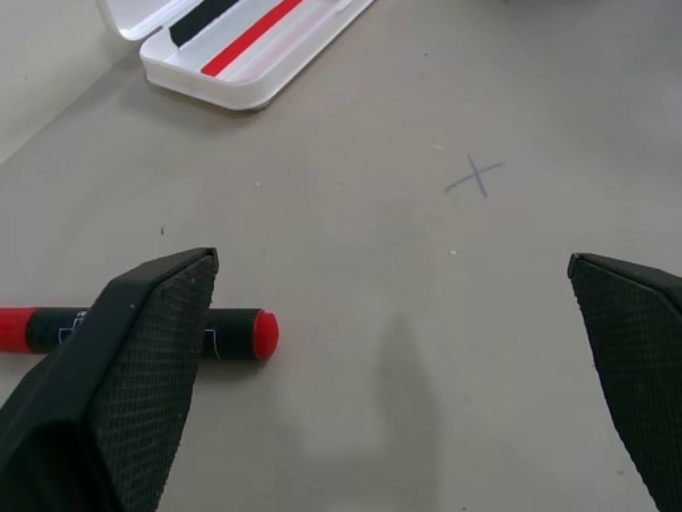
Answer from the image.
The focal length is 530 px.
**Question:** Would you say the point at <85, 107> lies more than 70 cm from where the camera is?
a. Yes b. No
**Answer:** b

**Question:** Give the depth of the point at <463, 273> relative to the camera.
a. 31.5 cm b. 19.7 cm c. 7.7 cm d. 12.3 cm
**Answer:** b

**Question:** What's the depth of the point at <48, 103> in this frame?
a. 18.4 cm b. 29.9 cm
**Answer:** b

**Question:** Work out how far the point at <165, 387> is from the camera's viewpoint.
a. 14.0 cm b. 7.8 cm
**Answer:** b

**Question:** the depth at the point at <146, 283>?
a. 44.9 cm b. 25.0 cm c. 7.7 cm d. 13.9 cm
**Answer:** c

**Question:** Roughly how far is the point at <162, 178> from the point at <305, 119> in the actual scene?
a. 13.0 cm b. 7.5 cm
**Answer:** b

